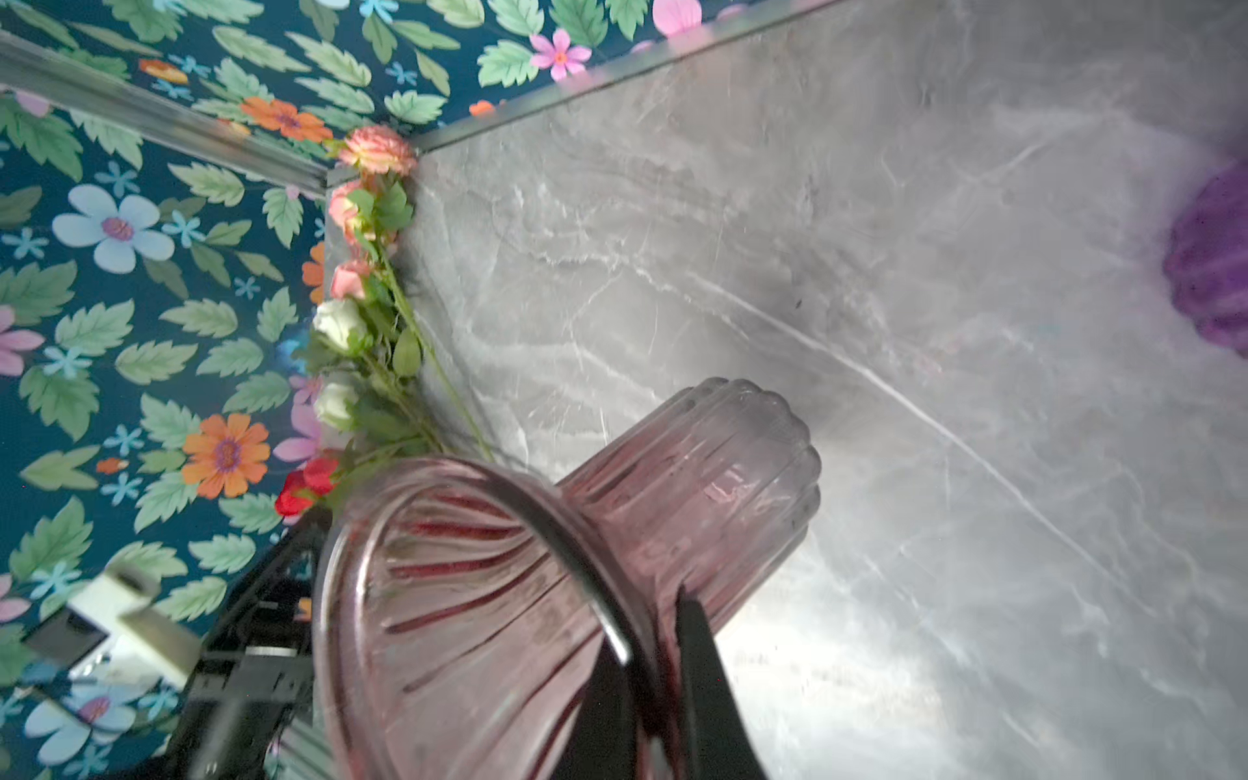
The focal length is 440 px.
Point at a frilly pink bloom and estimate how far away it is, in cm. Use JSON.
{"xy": [379, 153], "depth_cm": 49.1}
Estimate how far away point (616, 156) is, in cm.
40.8
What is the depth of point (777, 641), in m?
0.327
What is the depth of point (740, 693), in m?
0.338
